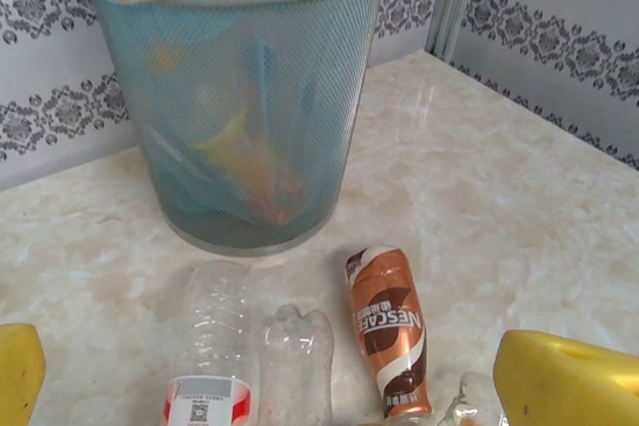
what correction lines the end effector up with the red-and-white labelled bottle located at x=205, y=364? horizontal and vertical
A) left by 5 cm and up by 24 cm B) left by 5 cm and down by 24 cm C) right by 5 cm and down by 24 cm D) right by 5 cm and up by 24 cm
B
Does the direction the gripper faces take it within 1.7 cm of the bin located at x=236, y=98?
A) No B) Yes
A
Determine if the brown bottle located at x=389, y=331 is positioned left of the end effector.
A) Yes B) No
B
